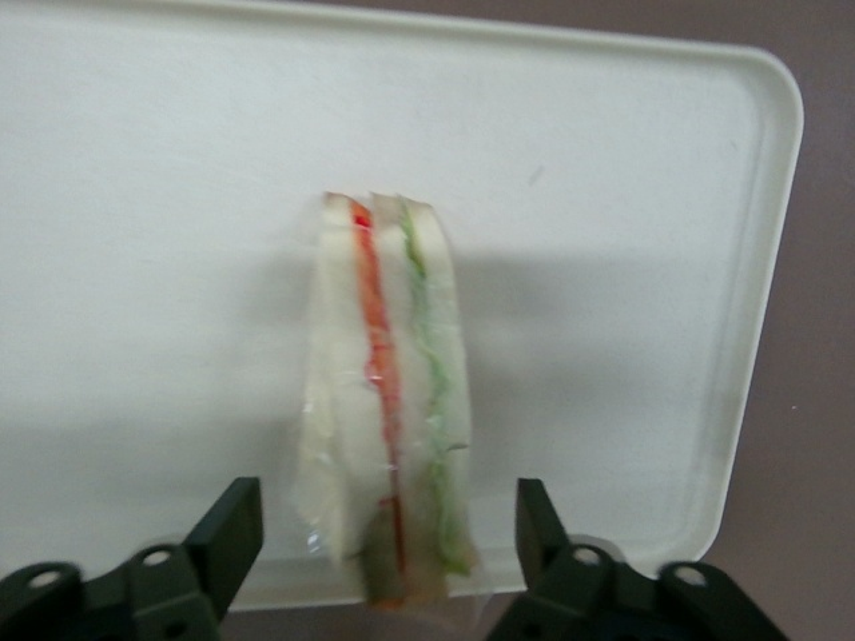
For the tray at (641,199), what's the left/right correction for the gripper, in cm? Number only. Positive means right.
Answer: +11.0
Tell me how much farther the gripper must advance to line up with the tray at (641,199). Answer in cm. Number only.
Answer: 9.1
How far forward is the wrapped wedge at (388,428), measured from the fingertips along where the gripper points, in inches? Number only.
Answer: 0.6
